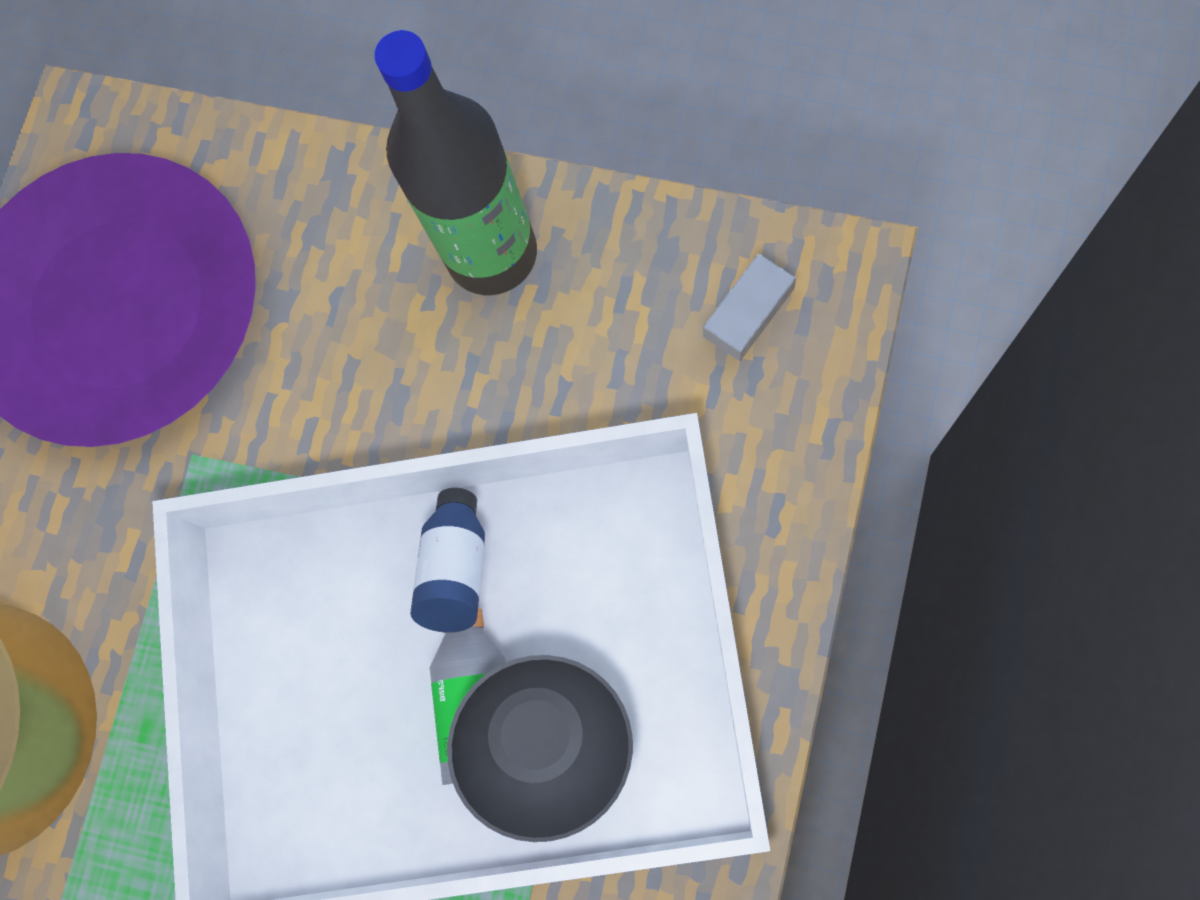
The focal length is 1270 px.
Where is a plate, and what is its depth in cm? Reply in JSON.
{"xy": [118, 298], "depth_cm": 104.2}
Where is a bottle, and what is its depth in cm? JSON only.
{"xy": [454, 173], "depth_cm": 82.3}
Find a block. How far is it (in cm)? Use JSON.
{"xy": [749, 307], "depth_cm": 96.8}
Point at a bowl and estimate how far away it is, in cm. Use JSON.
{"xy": [540, 748], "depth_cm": 88.1}
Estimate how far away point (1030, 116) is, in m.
1.79
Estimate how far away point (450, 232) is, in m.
0.89
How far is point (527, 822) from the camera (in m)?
0.85
